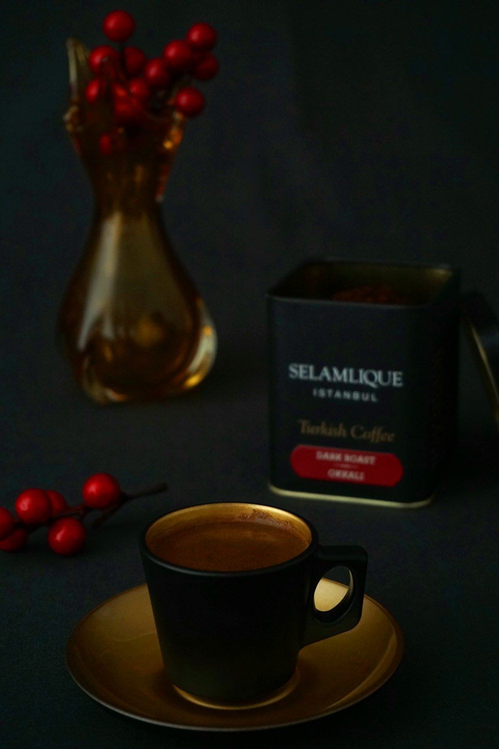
(1) distance from camera to the black coffee tin (inches)?
Solution: 31.1 inches
(2) The gold saucer is less than 10 inches from camera, true? Write 1 for yes and 0 for no.
Solution: 0
(3) At what distance from the camera does the black espresso cup appear (inches)?
Solution: 22.6 inches
(4) Checking: how far is point (452, 97) from my camera right now (inches)?
Solution: 47.6 inches
(5) The black coffee tin at (364, 381) and the cup rim at (227, 572): distance (inches)?
Solution: 9.2 inches
(6) checking depth order, the cup rim at (227, 572) or the amber glass vase nearer the camera?
Solution: the cup rim
